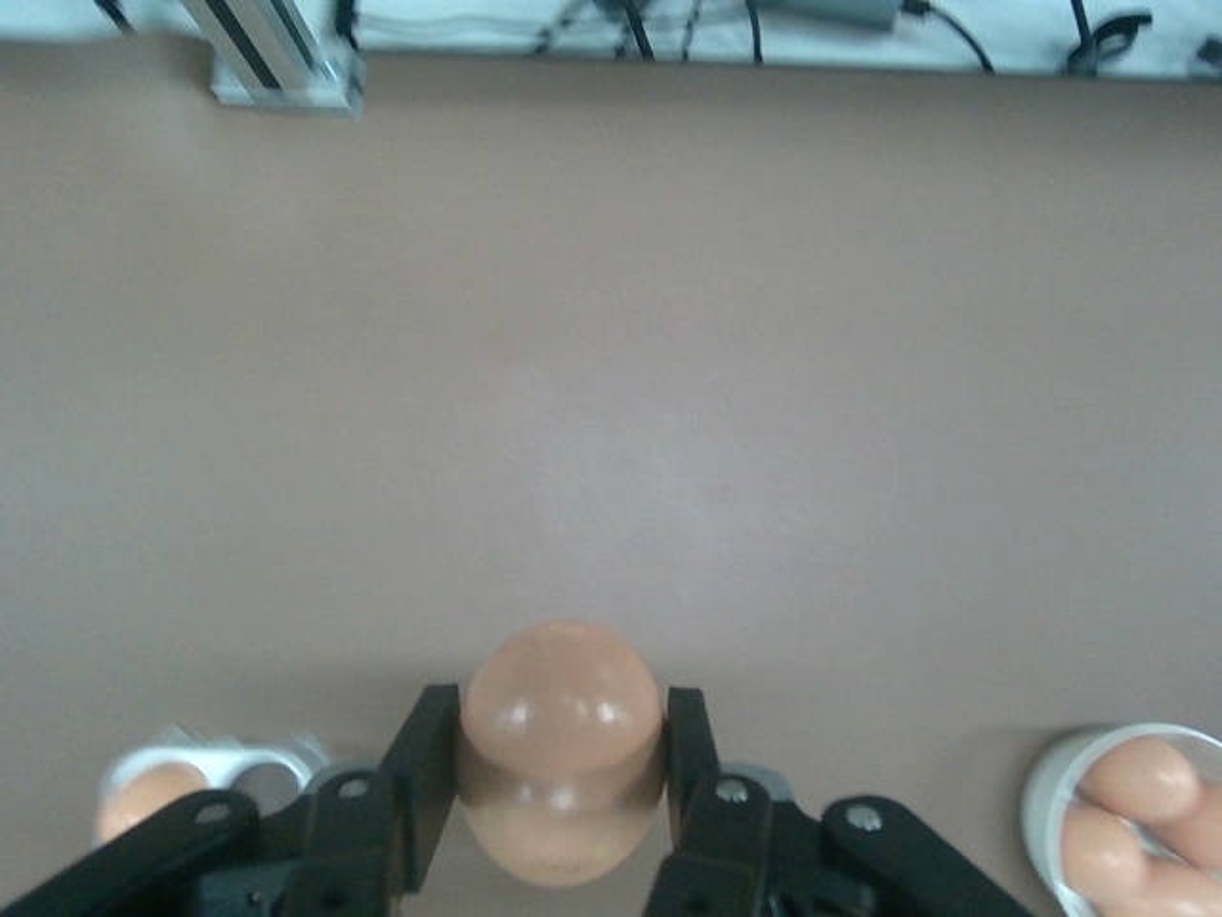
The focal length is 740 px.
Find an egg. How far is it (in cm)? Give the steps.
Pixel: (1142, 782)
Edges: (1125, 816), (1166, 744)
Span in the image = √((1166 − 1125)² + (816 − 744)²) = 83 px
Real span ≈ 4.0 cm
Distance = focal length × real span / span in the image = 740 × 4.0 / 83 = 35.7 cm
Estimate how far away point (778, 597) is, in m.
0.415
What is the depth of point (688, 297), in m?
0.446
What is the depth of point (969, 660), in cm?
41.0
